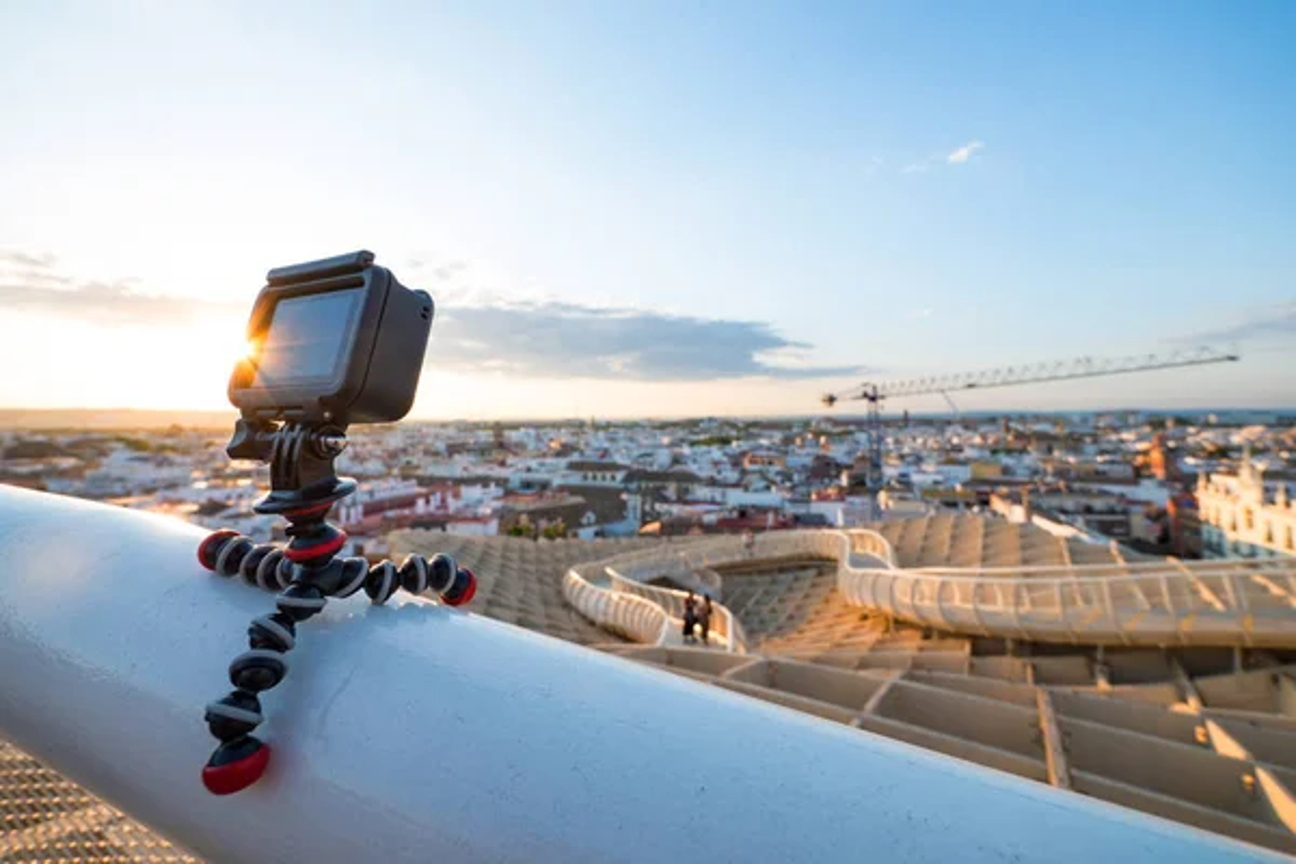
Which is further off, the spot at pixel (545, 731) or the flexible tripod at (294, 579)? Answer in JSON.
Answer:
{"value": "flexible tripod at (294, 579)"}
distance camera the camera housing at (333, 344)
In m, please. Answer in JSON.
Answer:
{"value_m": 0.263}
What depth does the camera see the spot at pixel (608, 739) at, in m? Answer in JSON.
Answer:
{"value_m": 0.212}
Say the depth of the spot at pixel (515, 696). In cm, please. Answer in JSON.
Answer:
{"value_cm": 22.8}
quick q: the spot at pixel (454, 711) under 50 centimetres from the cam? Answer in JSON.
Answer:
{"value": true}
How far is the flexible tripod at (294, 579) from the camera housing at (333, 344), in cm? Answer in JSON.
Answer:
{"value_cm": 8.4}
